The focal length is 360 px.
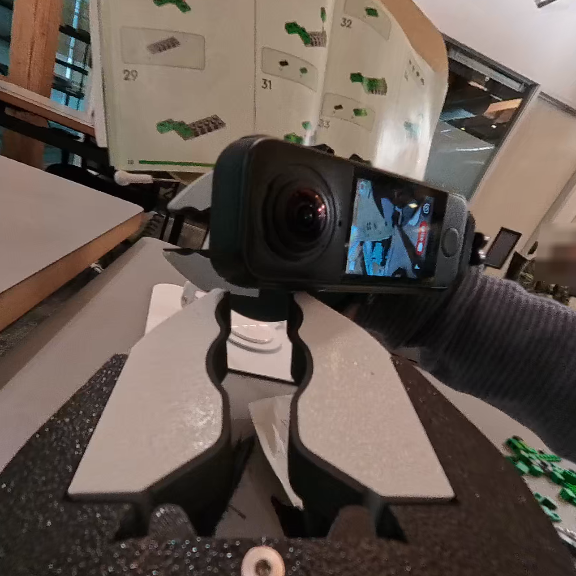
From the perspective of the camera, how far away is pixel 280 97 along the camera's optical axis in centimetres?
28.2

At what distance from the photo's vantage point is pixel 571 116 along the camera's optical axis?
4047 mm

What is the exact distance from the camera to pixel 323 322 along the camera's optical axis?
0.109 meters

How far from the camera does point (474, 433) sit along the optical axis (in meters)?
0.075

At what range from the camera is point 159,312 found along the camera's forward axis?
14.87 inches

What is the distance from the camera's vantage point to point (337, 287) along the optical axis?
0.126m

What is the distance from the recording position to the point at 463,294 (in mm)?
210

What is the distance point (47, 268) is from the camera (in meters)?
0.281

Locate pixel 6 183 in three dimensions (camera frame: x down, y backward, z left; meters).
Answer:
(-0.126, -0.430, 0.350)

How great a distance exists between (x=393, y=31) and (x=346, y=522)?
0.426 metres

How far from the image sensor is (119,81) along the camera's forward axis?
0.245 metres

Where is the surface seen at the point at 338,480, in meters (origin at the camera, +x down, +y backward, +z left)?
(0.036, -0.064, -0.009)

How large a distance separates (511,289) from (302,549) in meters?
0.209

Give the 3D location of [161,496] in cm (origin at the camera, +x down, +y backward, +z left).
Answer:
(3.7, -5.9, 2.2)
